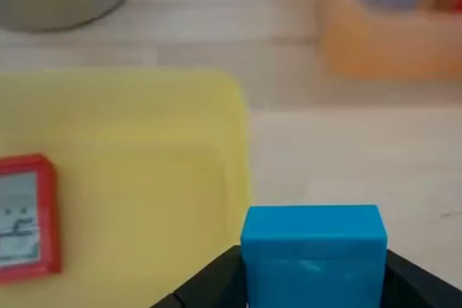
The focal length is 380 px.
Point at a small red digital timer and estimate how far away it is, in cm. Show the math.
Position in the image: (14, 180)
Opposite edges: (9, 158), (16, 280)
Size in pixels = √((16 − 9)² + (280 − 158)²) = 122 px
Real size ≈ 6.1 cm
Distance = focal length × real size / size in pixels = 380 × 6.1 / 122 = 19.0 cm
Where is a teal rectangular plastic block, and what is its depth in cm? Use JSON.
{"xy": [314, 246], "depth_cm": 8.9}
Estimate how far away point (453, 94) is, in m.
0.261
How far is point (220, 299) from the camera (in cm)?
7.4
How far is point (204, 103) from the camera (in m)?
0.231
